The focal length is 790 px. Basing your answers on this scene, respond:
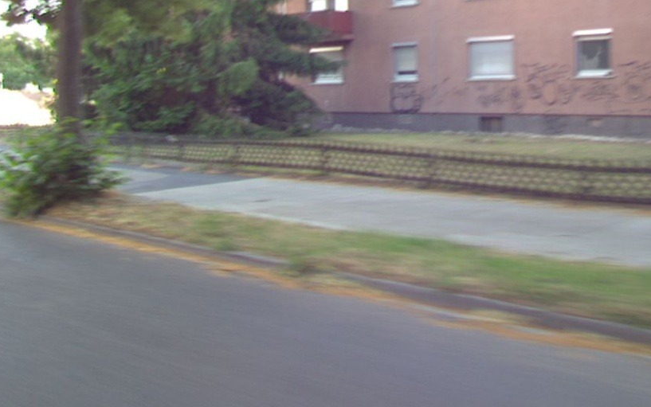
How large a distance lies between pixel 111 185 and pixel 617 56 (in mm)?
16376

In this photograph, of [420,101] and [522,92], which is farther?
[420,101]

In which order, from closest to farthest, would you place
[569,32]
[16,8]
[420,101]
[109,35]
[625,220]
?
1. [625,220]
2. [16,8]
3. [109,35]
4. [569,32]
5. [420,101]

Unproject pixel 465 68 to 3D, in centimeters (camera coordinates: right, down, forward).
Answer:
(481, -445, 2671)

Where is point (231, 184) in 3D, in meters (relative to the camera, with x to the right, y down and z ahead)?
(-1.59, -0.33, 13.98)

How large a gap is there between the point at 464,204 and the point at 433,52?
18.2 m

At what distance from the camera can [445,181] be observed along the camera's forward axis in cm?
1157

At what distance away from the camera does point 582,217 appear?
29.3 ft

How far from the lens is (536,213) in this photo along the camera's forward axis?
9315mm

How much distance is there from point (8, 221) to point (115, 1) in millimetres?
3684

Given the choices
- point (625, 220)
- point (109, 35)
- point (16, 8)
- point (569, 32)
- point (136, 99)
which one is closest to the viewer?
point (625, 220)

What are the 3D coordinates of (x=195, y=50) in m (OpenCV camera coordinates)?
(-4.33, -5.00, 26.91)

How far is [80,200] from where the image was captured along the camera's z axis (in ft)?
37.5

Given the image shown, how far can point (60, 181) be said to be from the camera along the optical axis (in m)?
11.5

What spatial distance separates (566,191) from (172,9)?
6730 millimetres

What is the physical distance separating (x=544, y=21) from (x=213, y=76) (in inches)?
414

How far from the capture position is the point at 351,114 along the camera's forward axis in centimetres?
3100

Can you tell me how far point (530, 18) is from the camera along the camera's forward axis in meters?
24.5

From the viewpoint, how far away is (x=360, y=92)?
3057 cm

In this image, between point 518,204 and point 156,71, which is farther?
point 156,71

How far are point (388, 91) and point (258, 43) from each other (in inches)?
224

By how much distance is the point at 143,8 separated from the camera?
41.8ft

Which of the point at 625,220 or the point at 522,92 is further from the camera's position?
the point at 522,92
